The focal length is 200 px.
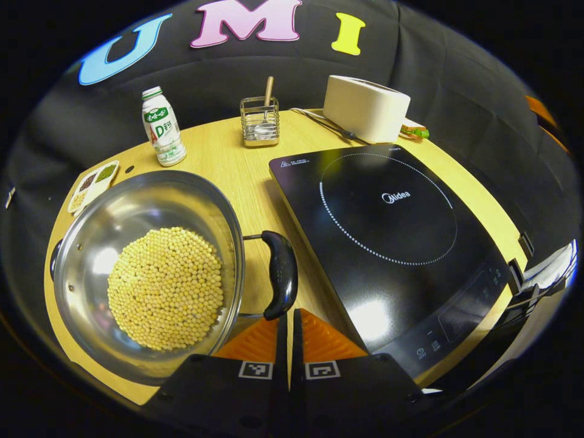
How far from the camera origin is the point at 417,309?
5.33 inches

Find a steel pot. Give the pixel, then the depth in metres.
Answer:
(160, 197), 0.217 metres

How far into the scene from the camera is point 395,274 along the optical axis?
6.30 inches

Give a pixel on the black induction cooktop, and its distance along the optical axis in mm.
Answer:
(387, 231), 191 mm

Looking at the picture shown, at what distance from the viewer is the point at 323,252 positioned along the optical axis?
0.18m

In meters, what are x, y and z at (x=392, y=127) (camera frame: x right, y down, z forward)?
(0.224, -0.232, 0.347)

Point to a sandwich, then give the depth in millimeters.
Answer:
(415, 130), 418 millimeters

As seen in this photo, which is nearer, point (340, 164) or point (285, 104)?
point (340, 164)

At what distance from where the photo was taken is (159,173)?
202 mm

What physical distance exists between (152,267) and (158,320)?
7.8 cm

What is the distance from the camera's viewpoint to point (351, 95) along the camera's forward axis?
0.34 metres

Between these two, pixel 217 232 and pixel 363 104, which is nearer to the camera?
pixel 217 232

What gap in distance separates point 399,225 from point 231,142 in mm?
390

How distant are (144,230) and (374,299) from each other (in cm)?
29.8

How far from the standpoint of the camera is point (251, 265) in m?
0.22

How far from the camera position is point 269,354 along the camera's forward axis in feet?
0.24

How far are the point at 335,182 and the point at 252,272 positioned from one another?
16.0 cm

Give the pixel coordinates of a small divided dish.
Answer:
(93, 182)

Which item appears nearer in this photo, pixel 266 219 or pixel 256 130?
pixel 266 219

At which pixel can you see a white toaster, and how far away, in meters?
(365,106), 0.326 meters

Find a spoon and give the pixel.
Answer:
[269, 92]

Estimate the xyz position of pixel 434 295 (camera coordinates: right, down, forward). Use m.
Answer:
(0.143, 0.086, 0.142)

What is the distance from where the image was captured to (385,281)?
156 mm
